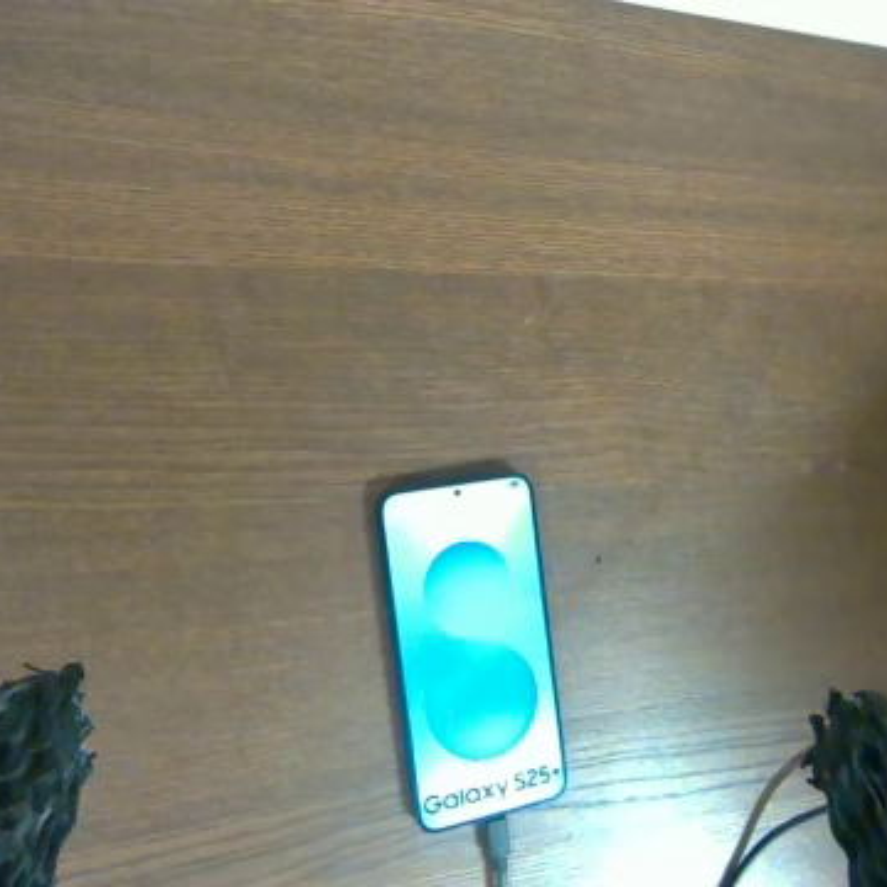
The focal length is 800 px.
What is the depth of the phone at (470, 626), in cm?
37.5
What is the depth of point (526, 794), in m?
0.38
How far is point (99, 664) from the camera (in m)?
0.33
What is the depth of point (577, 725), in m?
0.40
